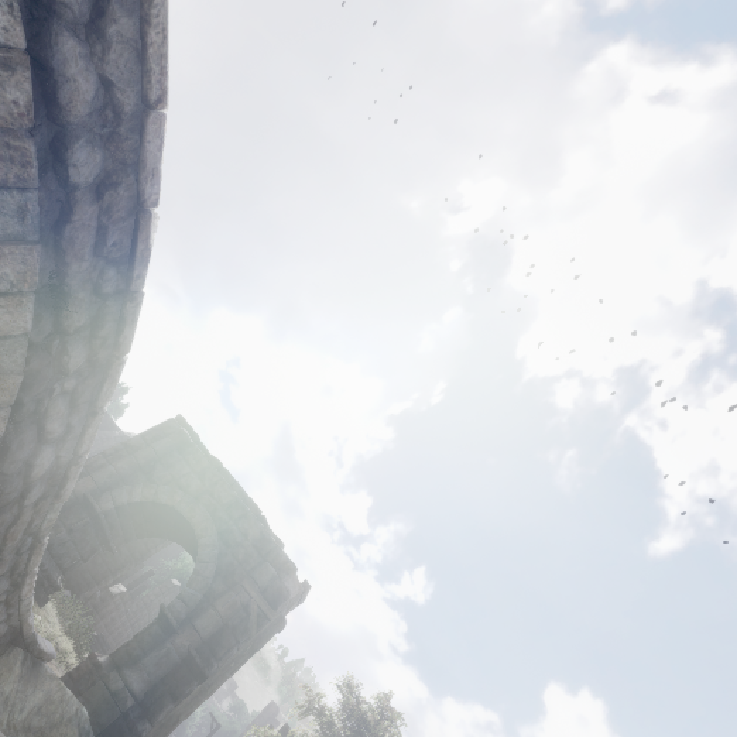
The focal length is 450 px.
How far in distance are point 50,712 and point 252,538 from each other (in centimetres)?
749

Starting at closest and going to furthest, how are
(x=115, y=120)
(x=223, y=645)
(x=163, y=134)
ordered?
(x=115, y=120) → (x=163, y=134) → (x=223, y=645)

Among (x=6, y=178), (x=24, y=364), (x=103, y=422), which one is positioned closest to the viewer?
(x=6, y=178)

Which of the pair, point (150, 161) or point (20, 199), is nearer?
point (20, 199)

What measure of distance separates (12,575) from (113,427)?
35.1 meters

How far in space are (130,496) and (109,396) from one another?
37.5ft

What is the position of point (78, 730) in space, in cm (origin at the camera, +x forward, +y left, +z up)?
(698, 459, -570)

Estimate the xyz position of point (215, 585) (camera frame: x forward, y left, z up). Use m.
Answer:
(13.01, 4.52, -6.32)

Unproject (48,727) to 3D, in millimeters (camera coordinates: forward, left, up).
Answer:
(6694, 4850, -5421)

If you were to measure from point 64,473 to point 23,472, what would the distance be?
1.55 ft

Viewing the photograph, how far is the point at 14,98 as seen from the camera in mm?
2365

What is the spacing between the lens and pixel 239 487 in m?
15.3

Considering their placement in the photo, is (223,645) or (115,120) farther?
(223,645)

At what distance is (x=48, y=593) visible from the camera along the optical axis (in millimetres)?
14014

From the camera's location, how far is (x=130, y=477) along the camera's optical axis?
14.5 m

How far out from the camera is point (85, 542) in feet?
46.0

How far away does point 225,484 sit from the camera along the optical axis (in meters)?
15.2

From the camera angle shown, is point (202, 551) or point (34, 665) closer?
point (34, 665)

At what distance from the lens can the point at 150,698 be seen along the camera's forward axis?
1094 centimetres

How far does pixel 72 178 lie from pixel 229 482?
13.8m

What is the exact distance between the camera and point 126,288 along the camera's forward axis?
372 centimetres

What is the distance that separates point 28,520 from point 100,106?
14.7 ft

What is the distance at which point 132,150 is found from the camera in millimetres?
3016
